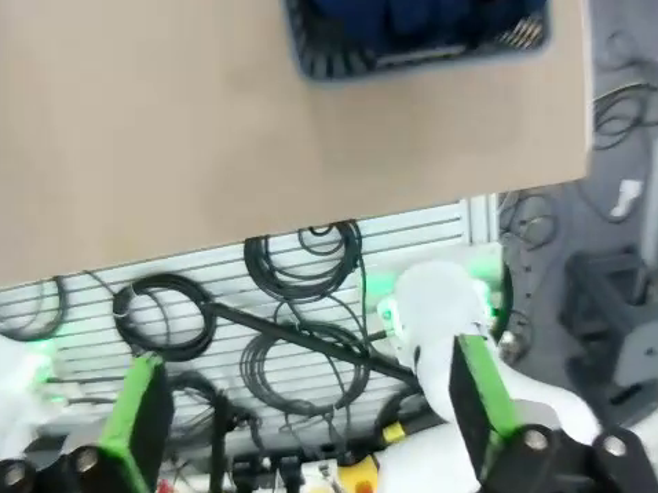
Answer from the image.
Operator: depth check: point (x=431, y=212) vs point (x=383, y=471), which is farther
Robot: Point (x=383, y=471).
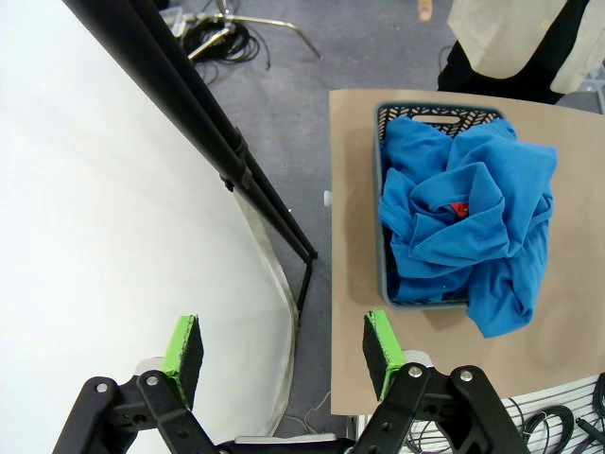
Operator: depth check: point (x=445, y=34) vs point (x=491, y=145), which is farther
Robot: Point (x=445, y=34).
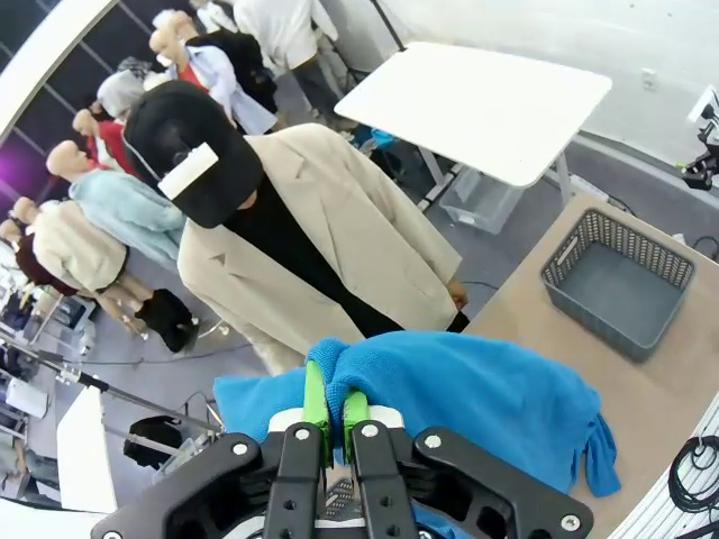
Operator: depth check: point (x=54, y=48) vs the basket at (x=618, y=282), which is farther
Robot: Point (x=54, y=48).
